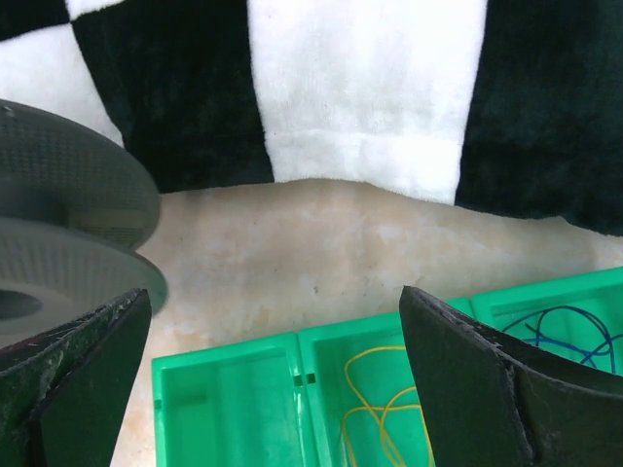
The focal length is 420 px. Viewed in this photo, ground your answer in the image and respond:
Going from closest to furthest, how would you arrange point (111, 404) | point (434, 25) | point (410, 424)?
1. point (111, 404)
2. point (434, 25)
3. point (410, 424)

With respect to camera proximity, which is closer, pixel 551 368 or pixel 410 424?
pixel 551 368

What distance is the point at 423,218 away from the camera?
0.393m

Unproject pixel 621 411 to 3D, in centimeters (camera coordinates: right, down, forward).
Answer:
(3.9, 2.2, 5.5)

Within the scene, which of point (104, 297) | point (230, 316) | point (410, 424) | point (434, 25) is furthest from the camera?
point (230, 316)

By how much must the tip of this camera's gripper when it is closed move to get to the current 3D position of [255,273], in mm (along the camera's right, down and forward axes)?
(-42, 18, 263)

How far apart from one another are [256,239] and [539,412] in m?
0.364

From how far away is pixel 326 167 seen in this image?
33.3 centimetres

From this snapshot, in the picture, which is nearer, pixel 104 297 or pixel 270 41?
pixel 104 297

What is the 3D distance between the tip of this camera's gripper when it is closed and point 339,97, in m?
0.187

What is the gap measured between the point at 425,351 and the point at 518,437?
0.048 meters

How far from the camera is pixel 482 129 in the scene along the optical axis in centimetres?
28.1

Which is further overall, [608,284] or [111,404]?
[608,284]

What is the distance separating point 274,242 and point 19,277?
0.246m

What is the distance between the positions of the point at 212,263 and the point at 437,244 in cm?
21.8

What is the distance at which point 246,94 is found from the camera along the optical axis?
0.971ft

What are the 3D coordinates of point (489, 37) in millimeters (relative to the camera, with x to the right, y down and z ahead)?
(105, -116, 255)

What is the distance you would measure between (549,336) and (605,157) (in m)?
0.147

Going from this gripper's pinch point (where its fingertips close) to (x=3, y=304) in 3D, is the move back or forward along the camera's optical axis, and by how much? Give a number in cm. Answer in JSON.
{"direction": "forward", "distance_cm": 8.1}

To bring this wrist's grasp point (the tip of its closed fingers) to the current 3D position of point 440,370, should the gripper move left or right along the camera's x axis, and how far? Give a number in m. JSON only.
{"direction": "right", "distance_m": 0.048}

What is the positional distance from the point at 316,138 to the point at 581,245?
0.236 meters

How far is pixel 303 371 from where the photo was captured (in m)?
0.297

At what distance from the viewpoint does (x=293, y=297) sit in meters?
0.397

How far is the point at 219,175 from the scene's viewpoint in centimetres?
32.9

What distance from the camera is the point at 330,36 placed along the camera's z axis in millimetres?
270

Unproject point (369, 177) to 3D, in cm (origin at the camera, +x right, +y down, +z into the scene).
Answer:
(4.3, -4.3, 32.5)

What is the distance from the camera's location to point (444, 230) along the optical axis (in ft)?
1.264
